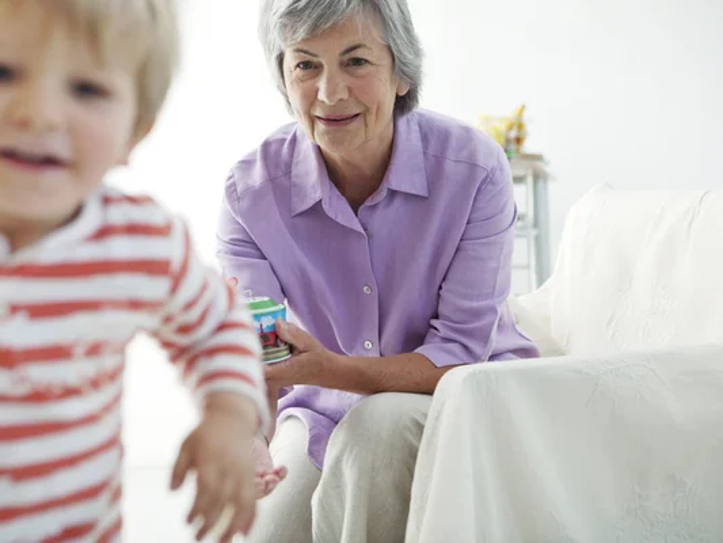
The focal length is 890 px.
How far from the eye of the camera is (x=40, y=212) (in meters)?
0.53

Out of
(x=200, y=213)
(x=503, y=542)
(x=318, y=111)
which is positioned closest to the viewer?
(x=503, y=542)

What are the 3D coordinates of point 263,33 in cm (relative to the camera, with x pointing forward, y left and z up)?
(148, 16, 39)

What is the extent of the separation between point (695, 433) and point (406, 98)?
733 millimetres

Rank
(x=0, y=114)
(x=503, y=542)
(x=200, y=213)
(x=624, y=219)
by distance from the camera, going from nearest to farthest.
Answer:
(x=0, y=114) → (x=503, y=542) → (x=624, y=219) → (x=200, y=213)

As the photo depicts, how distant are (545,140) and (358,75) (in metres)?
2.65

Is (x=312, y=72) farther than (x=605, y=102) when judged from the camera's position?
No

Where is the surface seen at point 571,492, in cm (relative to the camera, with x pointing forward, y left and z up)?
(116, -28, -29)

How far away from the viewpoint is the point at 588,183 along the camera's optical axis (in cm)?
389

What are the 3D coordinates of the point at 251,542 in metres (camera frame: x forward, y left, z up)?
(1.39, 0.17, -0.42)

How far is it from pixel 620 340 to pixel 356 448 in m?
0.73

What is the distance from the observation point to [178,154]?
3839 millimetres

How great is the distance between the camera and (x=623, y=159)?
12.6 feet

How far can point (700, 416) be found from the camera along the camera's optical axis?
1249 mm

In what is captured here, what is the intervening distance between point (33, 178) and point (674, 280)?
1.37 meters

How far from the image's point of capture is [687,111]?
3774 mm

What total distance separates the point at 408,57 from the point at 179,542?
1.76 metres

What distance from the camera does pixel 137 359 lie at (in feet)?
12.6

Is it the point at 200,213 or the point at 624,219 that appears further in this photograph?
the point at 200,213

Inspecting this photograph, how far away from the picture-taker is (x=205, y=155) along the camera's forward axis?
3859mm

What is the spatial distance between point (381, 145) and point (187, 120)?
8.22 feet

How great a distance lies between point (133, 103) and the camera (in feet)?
1.91

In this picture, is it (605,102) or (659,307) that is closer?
(659,307)
